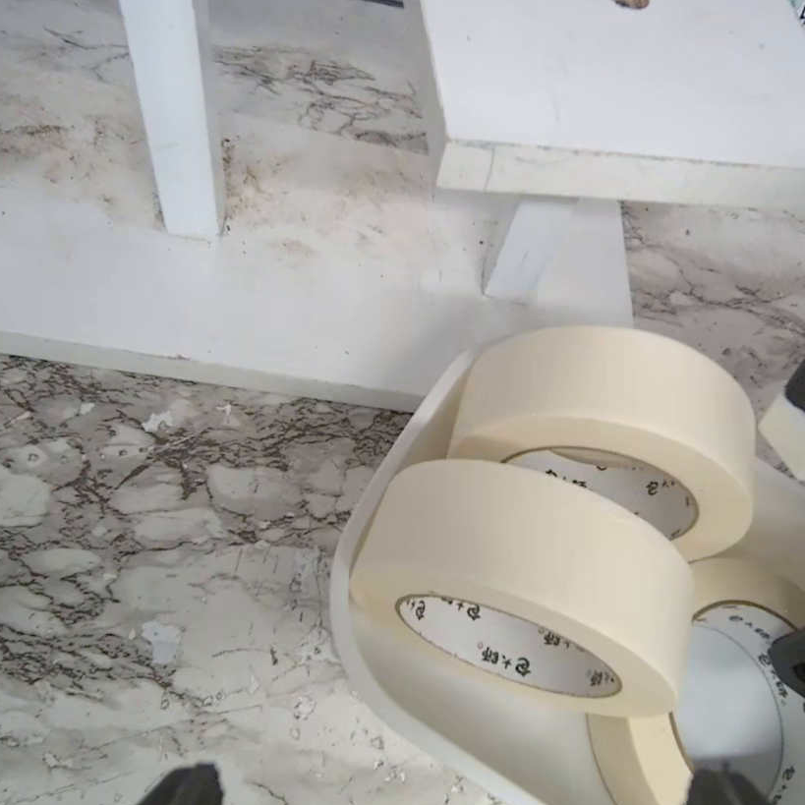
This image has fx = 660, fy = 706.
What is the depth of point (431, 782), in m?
0.260
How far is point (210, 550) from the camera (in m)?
0.278
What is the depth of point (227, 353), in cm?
29.8
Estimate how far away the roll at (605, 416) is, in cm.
22.4
